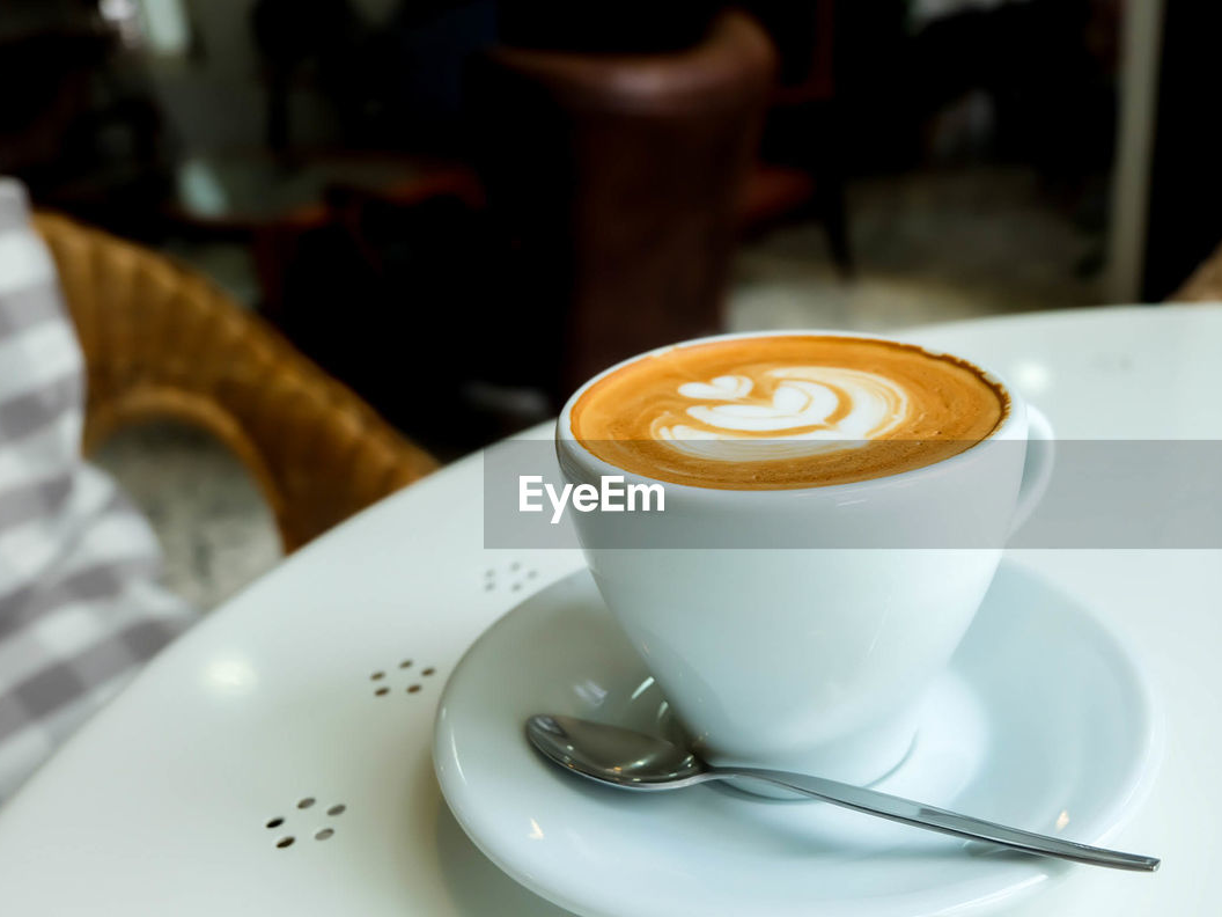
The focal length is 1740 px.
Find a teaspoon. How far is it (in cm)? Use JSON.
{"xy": [685, 767], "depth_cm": 36.8}
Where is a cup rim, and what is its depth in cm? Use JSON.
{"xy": [690, 490], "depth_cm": 33.6}
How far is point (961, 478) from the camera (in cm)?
34.3
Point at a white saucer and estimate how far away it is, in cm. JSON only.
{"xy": [778, 856], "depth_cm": 34.5}
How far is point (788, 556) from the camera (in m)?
0.34
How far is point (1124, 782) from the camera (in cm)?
33.9
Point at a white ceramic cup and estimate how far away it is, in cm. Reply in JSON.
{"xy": [810, 603], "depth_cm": 34.6}
